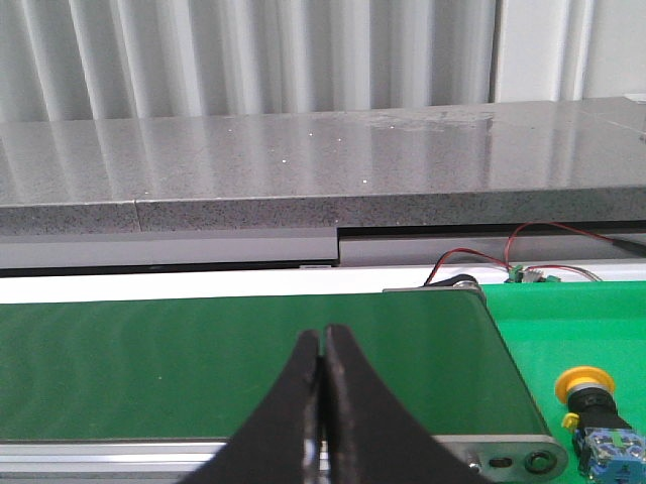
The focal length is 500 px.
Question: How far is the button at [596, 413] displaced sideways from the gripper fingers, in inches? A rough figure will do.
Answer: right by 7 inches

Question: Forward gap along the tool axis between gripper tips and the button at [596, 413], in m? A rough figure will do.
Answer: roughly 0.16 meters

